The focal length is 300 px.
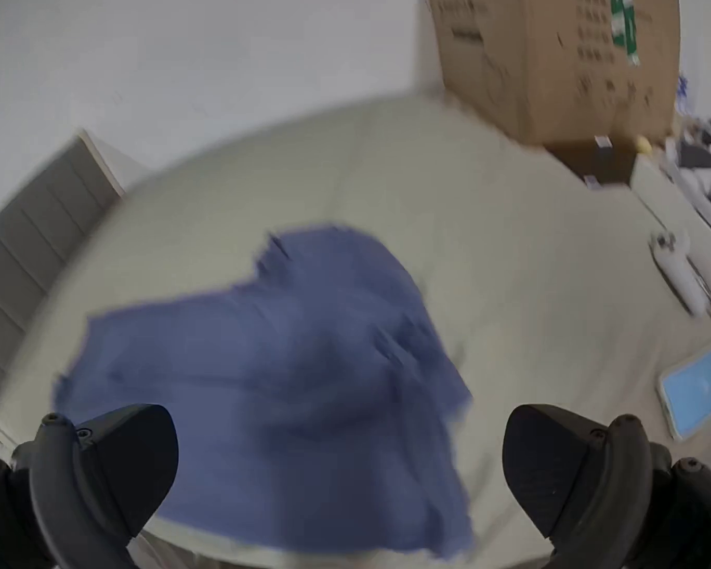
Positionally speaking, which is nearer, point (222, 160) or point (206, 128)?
point (222, 160)

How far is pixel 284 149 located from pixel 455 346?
2.209 ft

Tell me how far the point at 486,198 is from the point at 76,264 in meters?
1.12

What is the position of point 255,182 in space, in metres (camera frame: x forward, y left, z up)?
(0.628, 0.230, 0.235)

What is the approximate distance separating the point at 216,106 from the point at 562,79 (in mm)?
1118

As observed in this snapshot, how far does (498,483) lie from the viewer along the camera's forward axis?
8.03 inches

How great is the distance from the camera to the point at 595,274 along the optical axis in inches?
12.02

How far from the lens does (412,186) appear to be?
0.49 m

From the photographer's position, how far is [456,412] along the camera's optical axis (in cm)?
25.5

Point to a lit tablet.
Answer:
(697, 386)

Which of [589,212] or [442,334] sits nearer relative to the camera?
[442,334]

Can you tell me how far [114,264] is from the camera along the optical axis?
0.57 m

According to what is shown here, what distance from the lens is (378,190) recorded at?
501mm

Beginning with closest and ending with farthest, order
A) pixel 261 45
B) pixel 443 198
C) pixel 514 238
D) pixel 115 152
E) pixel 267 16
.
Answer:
pixel 514 238
pixel 443 198
pixel 267 16
pixel 261 45
pixel 115 152

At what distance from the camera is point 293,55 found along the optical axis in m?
0.82

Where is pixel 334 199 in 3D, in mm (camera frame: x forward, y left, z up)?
(510, 37, 151)

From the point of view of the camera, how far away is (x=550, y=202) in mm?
402

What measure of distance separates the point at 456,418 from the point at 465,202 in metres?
0.33
